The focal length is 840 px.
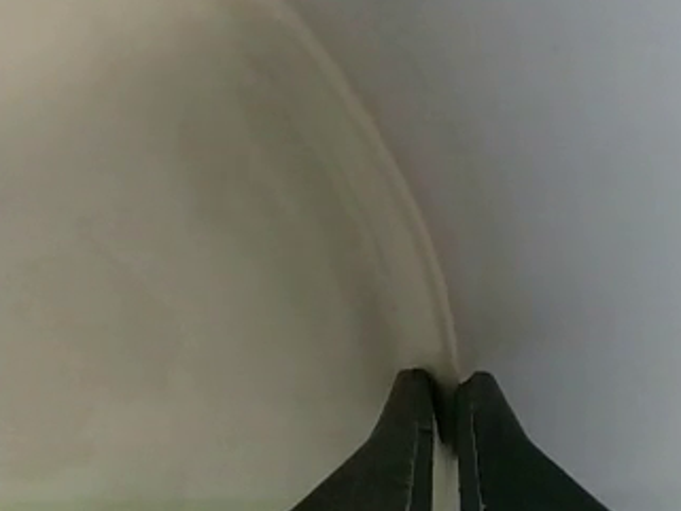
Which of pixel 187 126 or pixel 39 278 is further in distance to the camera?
pixel 39 278

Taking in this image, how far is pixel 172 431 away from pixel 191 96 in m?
0.065

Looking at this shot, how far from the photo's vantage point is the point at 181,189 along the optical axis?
13.9 centimetres

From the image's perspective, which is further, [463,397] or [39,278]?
[39,278]

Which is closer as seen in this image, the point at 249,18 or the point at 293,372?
the point at 249,18

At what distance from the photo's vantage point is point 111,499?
174 millimetres

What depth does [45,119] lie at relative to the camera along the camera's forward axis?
0.140 m

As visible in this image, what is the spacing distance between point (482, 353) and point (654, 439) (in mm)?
37

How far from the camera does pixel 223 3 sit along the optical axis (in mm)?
126

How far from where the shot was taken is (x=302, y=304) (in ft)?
0.467

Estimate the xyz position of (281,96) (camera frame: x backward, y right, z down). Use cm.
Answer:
(-13.0, -0.9, -2.4)

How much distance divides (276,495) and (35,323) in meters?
0.054

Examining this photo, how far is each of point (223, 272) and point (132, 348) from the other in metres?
0.025

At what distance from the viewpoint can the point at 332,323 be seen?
0.143 m

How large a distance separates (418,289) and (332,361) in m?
0.020

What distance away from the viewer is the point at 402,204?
134mm

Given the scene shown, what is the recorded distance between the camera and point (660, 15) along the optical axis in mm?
114

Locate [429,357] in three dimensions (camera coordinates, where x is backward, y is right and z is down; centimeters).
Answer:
(-14.3, 1.5, 1.8)

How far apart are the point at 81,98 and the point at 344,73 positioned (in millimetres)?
42

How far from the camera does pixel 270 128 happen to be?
0.132 m

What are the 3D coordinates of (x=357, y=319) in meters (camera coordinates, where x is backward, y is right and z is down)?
(-0.142, 0.003, 0.011)
